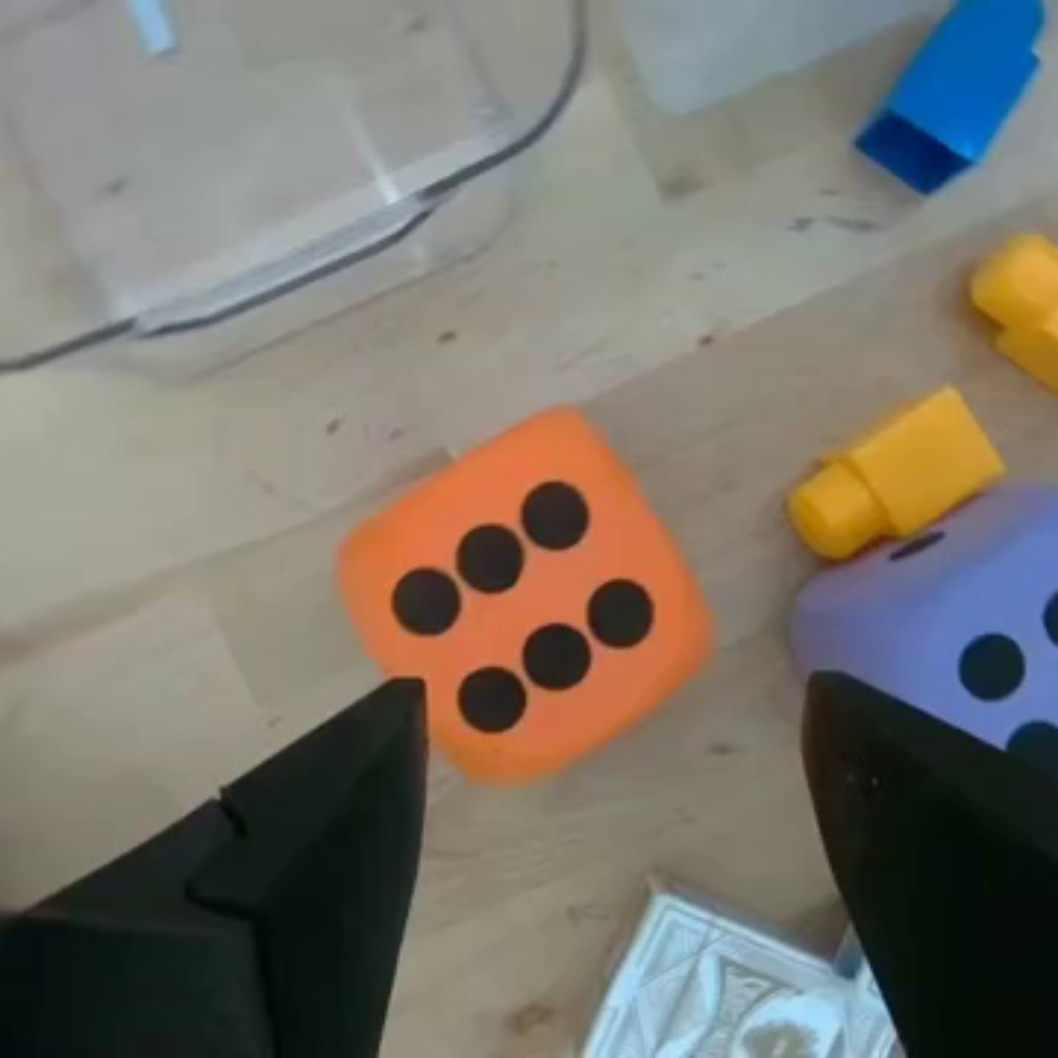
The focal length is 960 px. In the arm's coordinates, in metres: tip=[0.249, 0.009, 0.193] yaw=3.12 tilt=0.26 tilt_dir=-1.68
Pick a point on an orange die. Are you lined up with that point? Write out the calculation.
Orange die: at (521, 598)
Going straight down, the gripper lands at: (554, 573)
Error right in the image ~ -0.008 m
Error up in the image ~ -0.006 m
Image right, in the arm's axes = (cos(yaw), sin(yaw)) = (cos(3.12), sin(3.12)) = (-1.000, 0.022)
Image up, in the arm's axes = (-sin(yaw), cos(yaw)) = (-0.022, -1.000)
Move = error right * image right + error up * image up = -0.008 * (-1.000, 0.022) + (-0.006) * (-0.022, -1.000) = (0.008, 0.006) m
New position = tip + move = (0.249, 0.009) + (0.008, 0.006) = (0.257, 0.015) m
Length of the move = sqrt(0.008**2 + 0.006**2) = 0.010 m
Lined up (within 0.02 m)? 0.010 < 0.02, so yes
